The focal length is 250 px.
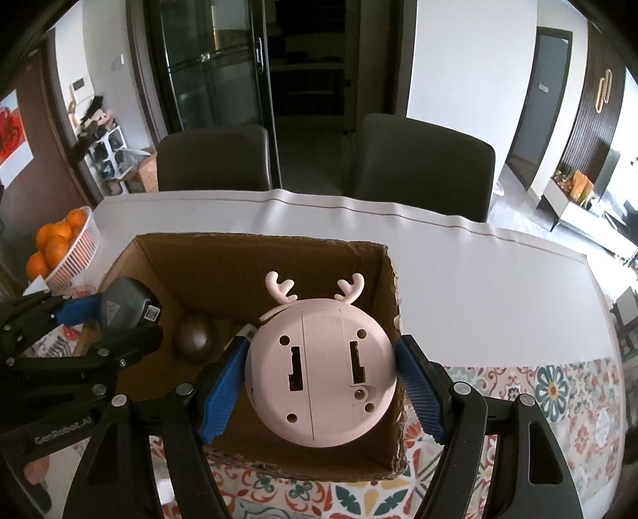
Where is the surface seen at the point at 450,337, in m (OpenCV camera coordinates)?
(0.166, 0.082, 0.281)

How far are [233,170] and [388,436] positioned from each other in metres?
0.56

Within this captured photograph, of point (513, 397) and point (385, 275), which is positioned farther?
point (513, 397)

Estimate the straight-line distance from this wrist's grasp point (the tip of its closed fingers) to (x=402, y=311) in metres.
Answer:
0.21

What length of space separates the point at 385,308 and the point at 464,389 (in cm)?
9.6

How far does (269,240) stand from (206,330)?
0.15 meters

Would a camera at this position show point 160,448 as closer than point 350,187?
Yes

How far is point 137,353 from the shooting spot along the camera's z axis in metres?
0.10

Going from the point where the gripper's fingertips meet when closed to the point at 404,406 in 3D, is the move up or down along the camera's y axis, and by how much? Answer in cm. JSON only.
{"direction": "down", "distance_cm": 2.8}

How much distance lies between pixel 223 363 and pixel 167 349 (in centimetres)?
21.8

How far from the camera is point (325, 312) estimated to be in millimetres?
106

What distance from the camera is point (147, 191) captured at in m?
1.34

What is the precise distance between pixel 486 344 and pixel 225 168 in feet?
1.98

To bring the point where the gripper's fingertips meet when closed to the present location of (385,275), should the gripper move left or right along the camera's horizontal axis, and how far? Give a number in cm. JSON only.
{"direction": "right", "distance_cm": 4.3}

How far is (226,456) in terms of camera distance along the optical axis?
8.8 centimetres

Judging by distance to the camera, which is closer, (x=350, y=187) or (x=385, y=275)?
(x=385, y=275)

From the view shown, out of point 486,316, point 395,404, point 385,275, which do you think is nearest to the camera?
point 395,404

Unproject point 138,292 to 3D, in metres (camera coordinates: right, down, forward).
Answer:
(-0.115, 0.011, 0.122)

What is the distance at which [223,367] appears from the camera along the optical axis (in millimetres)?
87

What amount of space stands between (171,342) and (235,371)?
0.22 m

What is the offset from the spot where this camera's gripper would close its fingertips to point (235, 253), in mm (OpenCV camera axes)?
(-70, -53, 58)

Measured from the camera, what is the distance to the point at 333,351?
0.10 m

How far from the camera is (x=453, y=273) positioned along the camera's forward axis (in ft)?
1.13

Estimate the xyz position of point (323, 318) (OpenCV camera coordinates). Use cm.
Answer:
(0.0, 1.9, 10.5)

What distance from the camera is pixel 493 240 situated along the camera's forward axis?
1.274 ft

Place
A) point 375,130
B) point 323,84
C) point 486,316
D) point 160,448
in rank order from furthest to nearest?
point 323,84 → point 375,130 → point 486,316 → point 160,448

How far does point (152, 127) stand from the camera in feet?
3.68
